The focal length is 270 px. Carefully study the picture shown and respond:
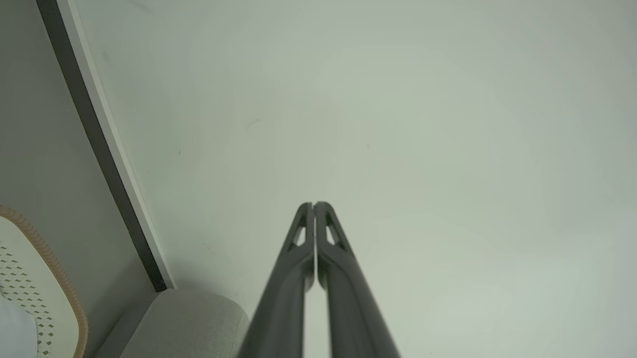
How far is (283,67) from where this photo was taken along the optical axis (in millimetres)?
504

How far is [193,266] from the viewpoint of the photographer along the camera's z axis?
0.761 metres

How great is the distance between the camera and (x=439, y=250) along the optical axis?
731 mm

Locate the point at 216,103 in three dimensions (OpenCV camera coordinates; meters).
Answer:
(-0.206, -0.152, 0.534)

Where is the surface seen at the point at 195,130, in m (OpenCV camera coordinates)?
(-0.264, -0.104, 0.561)

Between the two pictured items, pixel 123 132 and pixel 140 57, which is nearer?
pixel 140 57

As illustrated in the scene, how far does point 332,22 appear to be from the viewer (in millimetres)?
470

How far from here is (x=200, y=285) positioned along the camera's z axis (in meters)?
0.802

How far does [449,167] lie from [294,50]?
1.369 feet

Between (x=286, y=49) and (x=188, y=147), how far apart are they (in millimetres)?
298

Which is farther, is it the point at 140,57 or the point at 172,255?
the point at 172,255

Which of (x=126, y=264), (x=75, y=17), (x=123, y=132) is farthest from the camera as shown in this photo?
(x=126, y=264)

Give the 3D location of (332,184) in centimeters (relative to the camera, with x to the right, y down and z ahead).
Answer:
(3.4, 1.3, 62.8)

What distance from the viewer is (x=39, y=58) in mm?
450

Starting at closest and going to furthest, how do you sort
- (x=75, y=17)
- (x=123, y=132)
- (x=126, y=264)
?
(x=75, y=17)
(x=123, y=132)
(x=126, y=264)

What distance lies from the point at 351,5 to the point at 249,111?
26.5 cm

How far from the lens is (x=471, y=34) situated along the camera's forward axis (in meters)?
0.482

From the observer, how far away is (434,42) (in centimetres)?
48.9

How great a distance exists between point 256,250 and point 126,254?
35.0cm

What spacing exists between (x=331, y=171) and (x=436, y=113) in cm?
24.8

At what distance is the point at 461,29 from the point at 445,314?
0.835 m

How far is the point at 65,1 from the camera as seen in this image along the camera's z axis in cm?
43.2

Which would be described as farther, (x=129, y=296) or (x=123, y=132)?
(x=129, y=296)
